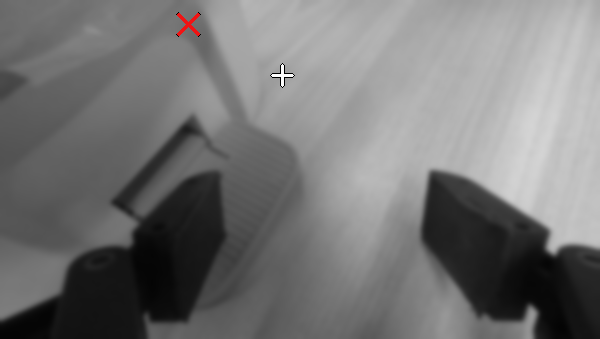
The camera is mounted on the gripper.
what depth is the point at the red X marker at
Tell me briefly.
Estimated at 96 mm.

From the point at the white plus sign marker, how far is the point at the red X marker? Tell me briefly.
About 76 mm, straight-line.

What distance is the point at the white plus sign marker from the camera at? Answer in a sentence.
I'd say 168 mm.

